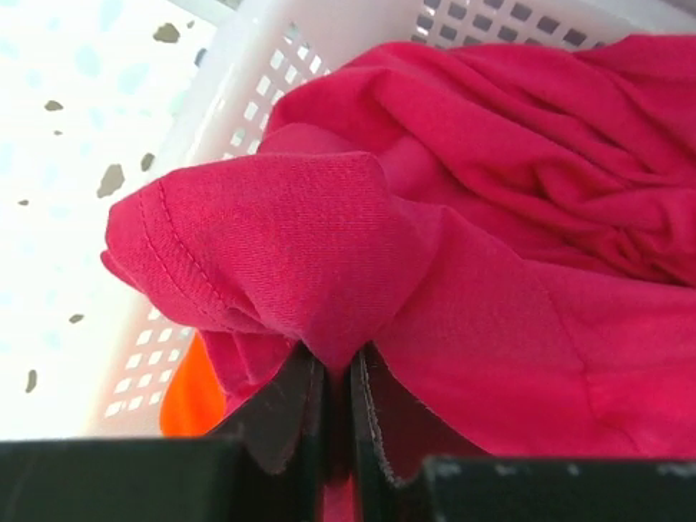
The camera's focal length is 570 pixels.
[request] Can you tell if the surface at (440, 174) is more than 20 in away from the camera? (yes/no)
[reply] no
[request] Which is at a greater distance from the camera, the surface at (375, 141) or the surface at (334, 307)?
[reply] the surface at (375, 141)
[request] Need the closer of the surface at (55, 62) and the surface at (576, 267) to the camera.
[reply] the surface at (576, 267)
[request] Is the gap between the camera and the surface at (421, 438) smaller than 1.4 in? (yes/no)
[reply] no
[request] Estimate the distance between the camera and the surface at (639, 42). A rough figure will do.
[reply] ~7 in
